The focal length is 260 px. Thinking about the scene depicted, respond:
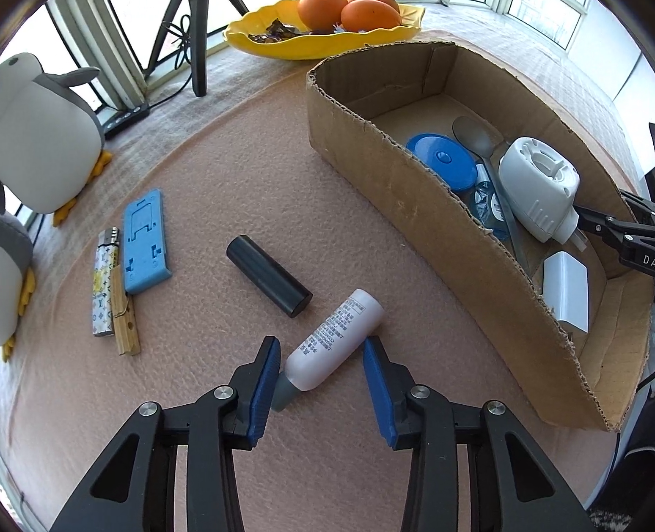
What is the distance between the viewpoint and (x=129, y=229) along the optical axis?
150 millimetres

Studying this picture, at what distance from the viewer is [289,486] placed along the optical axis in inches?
4.03

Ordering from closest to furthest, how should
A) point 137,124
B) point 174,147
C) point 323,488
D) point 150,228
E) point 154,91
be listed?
point 323,488
point 150,228
point 174,147
point 137,124
point 154,91

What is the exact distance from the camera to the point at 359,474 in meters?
0.105

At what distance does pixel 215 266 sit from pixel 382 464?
147 mm

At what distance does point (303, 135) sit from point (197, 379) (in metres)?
0.179

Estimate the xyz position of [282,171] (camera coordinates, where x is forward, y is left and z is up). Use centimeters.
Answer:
(16.7, 3.0, 6.4)

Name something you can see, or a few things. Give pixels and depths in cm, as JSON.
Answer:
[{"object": "patterned lighter", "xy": [103, 286], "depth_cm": 13.1}, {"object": "cardboard box", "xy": [412, 198], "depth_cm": 10.6}, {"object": "small pale pink bottle", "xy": [334, 339], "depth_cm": 11.3}, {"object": "wooden clothespin", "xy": [125, 318], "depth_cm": 12.4}, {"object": "metal spoon", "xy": [473, 136], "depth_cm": 15.7}, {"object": "blue plastic stand", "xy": [146, 242], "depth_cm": 14.5}]

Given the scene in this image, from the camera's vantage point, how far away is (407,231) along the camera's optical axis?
0.439 feet

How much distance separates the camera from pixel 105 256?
0.139 m

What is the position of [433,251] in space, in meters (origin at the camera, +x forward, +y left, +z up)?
(0.124, -0.053, 0.007)

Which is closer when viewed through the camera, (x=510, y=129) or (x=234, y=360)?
(x=234, y=360)

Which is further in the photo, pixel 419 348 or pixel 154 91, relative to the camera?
pixel 154 91

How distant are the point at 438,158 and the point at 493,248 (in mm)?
87

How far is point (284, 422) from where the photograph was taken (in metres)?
0.116

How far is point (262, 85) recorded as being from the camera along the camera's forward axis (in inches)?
8.33

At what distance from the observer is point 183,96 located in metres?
0.215

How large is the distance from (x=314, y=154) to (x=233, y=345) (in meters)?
0.134
